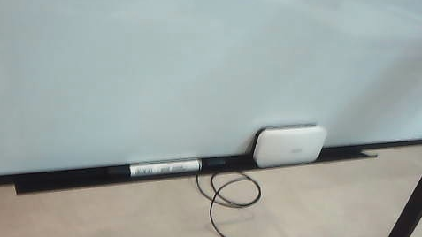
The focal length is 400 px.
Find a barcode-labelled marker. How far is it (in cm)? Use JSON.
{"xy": [164, 168], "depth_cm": 56.6}
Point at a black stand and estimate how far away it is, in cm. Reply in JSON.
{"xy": [409, 219], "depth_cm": 102.6}
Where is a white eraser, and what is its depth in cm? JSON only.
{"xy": [291, 145], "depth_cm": 63.3}
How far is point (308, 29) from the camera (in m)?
0.562
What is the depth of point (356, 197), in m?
1.886
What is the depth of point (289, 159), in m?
0.642
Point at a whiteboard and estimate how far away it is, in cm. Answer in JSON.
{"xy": [134, 41], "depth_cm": 46.4}
